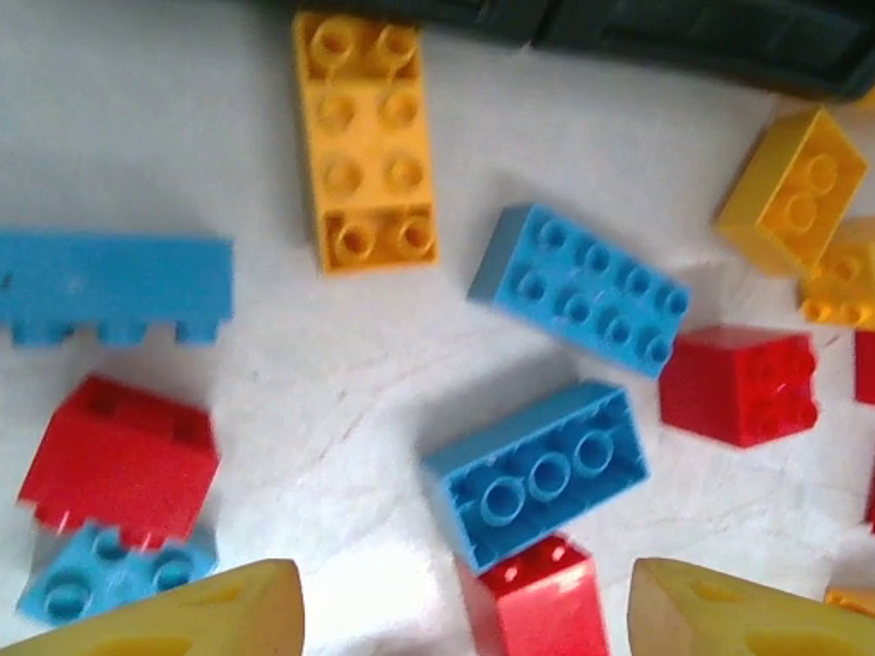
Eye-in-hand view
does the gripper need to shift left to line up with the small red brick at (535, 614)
No.
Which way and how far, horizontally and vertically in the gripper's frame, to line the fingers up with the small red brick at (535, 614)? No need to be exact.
The gripper should go 21 millimetres to the right and 80 millimetres down.
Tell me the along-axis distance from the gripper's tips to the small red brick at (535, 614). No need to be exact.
68 millimetres in the pointing direction.
